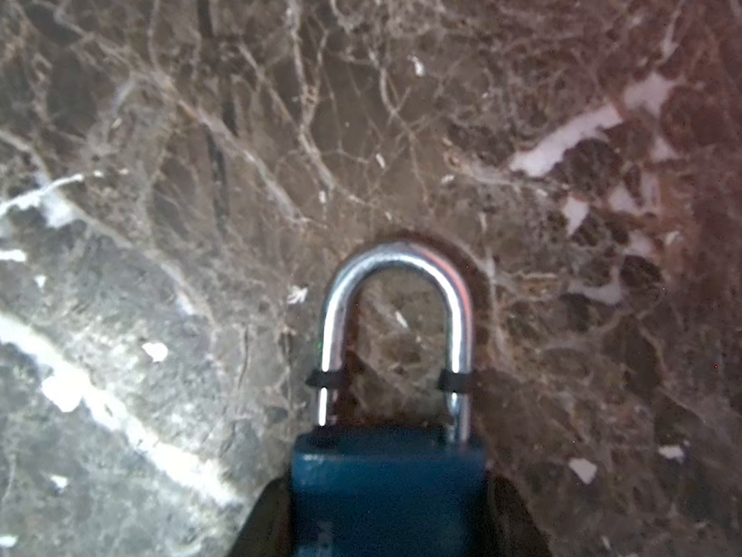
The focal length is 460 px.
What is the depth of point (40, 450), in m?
0.096
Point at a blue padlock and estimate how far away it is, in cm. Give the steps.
Pixel: (385, 487)
Opposite edges: (297, 440), (477, 440)
Apparent span = 477 − 297 = 180 px
Physical span ≈ 3.5 cm
Distance = focal length × physical span / apparent span = 460 × 3.5 / 180 = 8.9 cm
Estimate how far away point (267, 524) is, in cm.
7.5
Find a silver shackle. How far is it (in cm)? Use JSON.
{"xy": [398, 253], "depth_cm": 9.6}
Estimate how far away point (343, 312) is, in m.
0.096
